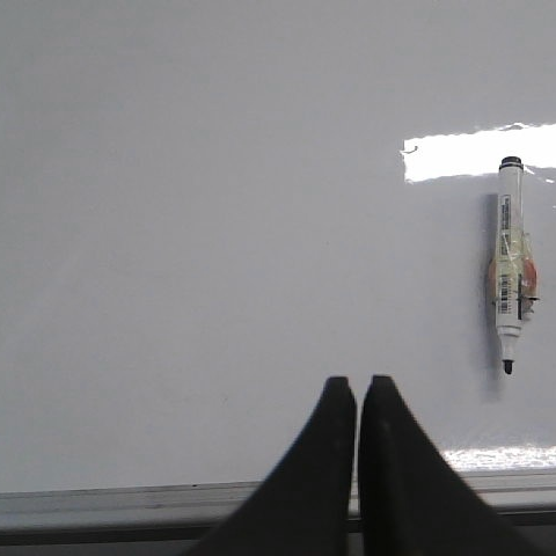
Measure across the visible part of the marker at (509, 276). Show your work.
Actual size: about 13.6 cm
Edge pixels: (507, 156), (511, 372)
Size in pixels = sqrt((511 - 507)^2 + (372 - 156)^2) = 216 px
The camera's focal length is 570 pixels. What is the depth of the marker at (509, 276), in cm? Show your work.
Distance = focal length * actual size / size in pixels = 570 * 13.6 / 216 = 35.9 cm
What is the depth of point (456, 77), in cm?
42.0
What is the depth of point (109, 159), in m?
0.394
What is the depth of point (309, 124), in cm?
40.5
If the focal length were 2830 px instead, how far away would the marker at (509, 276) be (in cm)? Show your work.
Distance = focal length * actual size / size in pixels = 2830 * 13.6 / 216 = 178.2 cm
